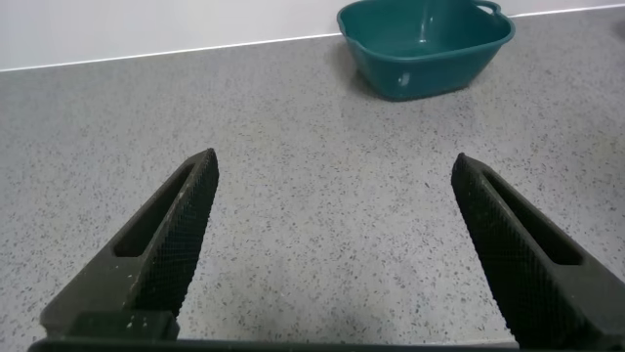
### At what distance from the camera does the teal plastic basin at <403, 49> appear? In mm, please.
About 531mm.

